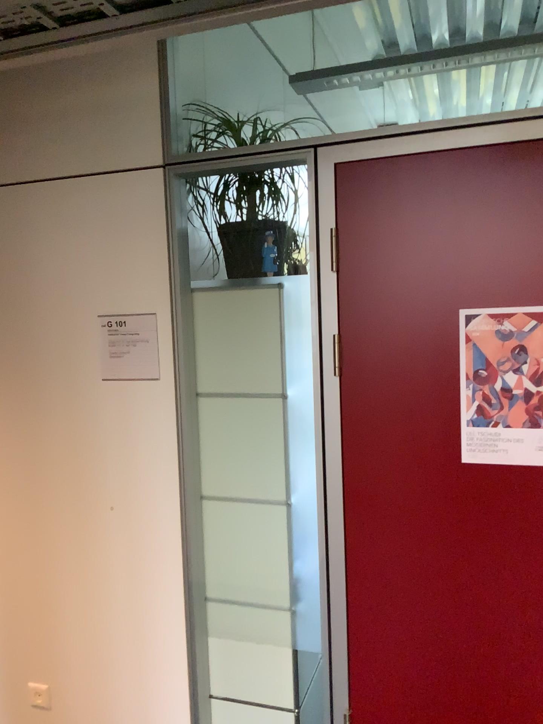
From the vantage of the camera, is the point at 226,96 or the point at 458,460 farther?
the point at 226,96

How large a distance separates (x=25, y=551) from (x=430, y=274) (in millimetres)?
1681

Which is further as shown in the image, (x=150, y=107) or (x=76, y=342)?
(x=76, y=342)

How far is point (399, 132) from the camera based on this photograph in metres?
1.62

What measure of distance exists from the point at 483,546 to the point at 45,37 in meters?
1.68

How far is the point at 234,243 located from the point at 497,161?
34.9 inches

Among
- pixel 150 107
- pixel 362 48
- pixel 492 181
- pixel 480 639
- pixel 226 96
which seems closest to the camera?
pixel 492 181

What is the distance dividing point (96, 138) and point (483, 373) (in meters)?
1.38

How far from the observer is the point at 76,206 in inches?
77.4

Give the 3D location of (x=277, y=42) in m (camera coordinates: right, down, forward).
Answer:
(0.04, -1.63, 3.13)

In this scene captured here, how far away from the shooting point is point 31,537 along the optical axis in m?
2.13

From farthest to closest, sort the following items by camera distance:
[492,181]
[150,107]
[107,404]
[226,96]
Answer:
1. [226,96]
2. [107,404]
3. [150,107]
4. [492,181]

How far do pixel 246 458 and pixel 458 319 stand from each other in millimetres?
808

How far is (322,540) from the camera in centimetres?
179

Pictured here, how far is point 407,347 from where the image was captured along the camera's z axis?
5.50 ft

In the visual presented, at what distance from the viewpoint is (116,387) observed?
197 centimetres

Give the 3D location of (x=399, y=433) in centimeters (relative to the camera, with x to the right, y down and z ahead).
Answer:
(36, 22, 170)

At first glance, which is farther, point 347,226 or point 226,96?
point 226,96

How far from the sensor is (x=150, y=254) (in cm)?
189

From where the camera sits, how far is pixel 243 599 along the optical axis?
201 centimetres

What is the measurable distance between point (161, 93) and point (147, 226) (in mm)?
406

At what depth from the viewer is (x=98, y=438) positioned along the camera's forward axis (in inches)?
79.0

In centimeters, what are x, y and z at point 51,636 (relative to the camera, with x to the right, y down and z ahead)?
(-78, 100, 213)
